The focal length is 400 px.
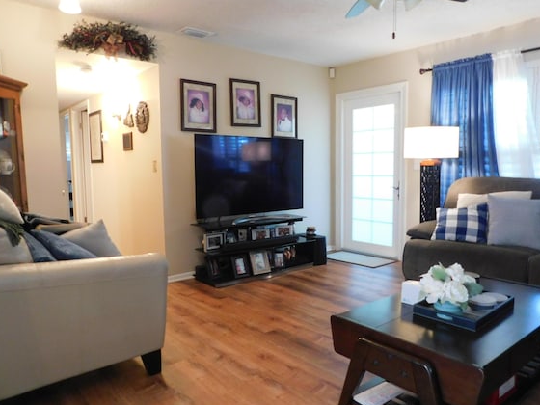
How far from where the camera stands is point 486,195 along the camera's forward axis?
11.9 feet

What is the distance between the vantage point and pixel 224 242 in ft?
13.8

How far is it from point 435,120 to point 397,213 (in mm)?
1190

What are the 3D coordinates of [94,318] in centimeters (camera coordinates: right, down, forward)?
(-88, 59, 202)

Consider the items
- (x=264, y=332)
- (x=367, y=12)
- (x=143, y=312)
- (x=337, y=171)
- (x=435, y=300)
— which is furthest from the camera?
(x=337, y=171)

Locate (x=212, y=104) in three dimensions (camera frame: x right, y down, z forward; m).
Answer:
(-0.62, -1.06, 4.38)

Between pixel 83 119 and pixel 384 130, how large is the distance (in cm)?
437

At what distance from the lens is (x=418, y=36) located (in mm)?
4267

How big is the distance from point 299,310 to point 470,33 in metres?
3.32

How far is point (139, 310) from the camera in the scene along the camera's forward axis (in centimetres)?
216

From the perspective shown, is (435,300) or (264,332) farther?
(264,332)

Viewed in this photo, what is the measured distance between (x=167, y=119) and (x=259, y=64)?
1.40 m

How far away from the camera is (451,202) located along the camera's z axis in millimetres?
3969

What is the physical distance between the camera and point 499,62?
4.00 meters

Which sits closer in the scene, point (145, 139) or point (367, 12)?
point (367, 12)

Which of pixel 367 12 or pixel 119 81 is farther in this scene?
pixel 119 81

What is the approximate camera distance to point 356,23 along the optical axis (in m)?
3.86

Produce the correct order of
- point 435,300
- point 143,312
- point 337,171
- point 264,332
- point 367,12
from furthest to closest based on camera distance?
point 337,171
point 367,12
point 264,332
point 143,312
point 435,300

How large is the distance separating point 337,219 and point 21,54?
4067 millimetres

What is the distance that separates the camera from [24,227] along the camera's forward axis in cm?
238

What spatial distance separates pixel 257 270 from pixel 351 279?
3.24ft

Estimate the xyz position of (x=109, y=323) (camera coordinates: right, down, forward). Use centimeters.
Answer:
(-83, 63, 208)

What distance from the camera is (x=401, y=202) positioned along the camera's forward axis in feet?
16.2
